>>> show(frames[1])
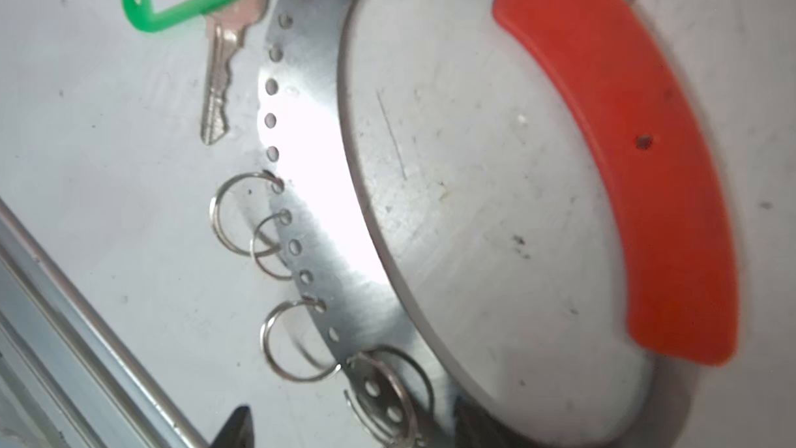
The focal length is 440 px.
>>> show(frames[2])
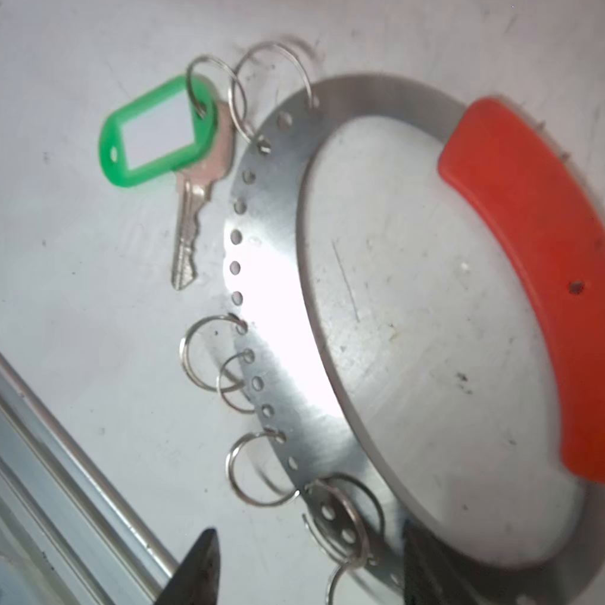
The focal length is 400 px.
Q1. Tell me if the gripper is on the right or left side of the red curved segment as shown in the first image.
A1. left

